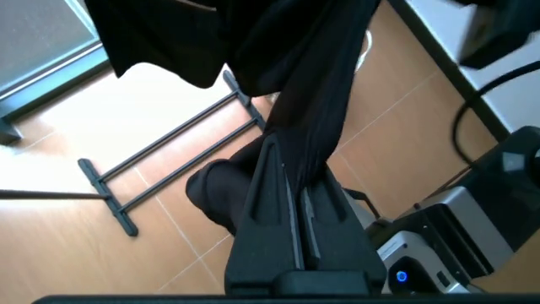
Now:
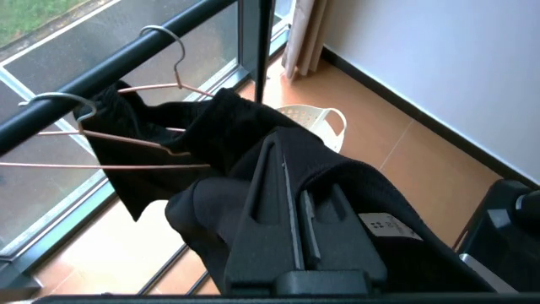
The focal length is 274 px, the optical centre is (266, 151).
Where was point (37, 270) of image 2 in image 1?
[18, 121]
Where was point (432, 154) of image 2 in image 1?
[445, 110]
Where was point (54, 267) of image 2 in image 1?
[35, 123]
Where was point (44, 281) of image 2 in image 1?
[24, 133]
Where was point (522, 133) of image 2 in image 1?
out of view
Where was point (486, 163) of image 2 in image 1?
[495, 133]
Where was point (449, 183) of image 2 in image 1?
[450, 144]
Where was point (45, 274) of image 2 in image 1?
[26, 127]
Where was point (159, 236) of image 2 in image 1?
[146, 119]
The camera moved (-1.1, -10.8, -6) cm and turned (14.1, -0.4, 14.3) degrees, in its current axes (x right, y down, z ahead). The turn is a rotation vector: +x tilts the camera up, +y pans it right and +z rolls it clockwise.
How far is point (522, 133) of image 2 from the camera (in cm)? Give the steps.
Same point in image 1: out of view, so can't triangulate
Estimated depth ≈ 125.8 cm
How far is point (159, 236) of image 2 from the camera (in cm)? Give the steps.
Same point in image 1: (146, 119)
Lens distortion: small
Without the rotation = (146, 119) rotated by (-14.1, 0.4, -14.3) degrees = (151, 217)
Parallax in y = 217 - 236 = -19 px
Pixels from centre = 217 - 151 = 66 px
Depth = (focal length · move down - pixels from centre · move ahead) / parallax = (274 · (-10.8) - 66 · (-6)) / (-19) = (-2959.2 - (-396)) / (-19) = -2563.2 / (-19) = 134.9 cm
